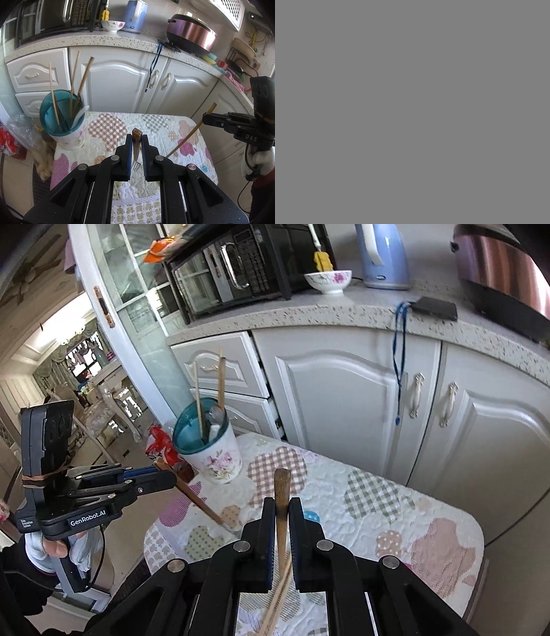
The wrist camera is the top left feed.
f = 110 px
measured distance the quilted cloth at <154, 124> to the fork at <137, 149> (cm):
29.5
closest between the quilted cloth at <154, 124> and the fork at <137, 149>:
fork
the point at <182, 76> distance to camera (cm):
51.3
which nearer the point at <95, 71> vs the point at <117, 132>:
point at <117, 132>
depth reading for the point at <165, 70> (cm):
47.6
